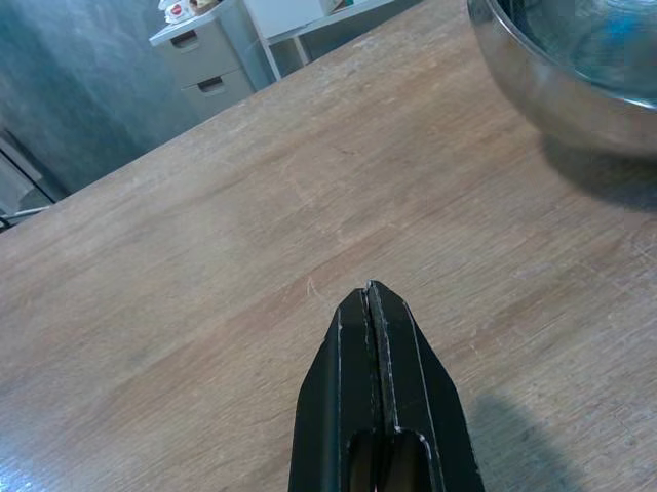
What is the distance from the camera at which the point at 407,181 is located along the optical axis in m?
0.244

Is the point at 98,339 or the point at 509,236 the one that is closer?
the point at 509,236

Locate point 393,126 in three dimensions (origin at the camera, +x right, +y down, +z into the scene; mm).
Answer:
(47, -88, 309)

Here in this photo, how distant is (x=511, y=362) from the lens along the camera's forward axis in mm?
138

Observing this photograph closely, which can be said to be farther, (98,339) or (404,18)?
(404,18)

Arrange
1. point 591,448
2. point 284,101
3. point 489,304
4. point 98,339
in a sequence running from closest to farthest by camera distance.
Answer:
1. point 591,448
2. point 489,304
3. point 98,339
4. point 284,101

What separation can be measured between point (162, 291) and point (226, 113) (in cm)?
31.7

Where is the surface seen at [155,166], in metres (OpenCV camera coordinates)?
(-0.192, -0.086, 0.454)

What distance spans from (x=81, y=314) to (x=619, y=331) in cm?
29.4

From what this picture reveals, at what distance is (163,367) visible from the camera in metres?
0.201

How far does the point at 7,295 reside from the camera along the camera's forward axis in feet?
1.116

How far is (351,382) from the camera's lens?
0.072 metres

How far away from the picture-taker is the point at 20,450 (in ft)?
0.642

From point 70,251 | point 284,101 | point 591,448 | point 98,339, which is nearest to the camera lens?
point 591,448

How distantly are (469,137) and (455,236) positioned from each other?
0.092 m

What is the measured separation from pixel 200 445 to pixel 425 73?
13.27 inches

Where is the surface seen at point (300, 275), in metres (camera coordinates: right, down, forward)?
(-0.016, 0.016, 0.216)

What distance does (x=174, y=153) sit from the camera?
0.464 meters

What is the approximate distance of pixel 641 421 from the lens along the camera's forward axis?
114 millimetres

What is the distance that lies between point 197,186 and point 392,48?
0.860 ft

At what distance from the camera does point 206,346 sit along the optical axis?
0.660 ft

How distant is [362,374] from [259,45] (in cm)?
118.6

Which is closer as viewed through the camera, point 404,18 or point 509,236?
point 509,236
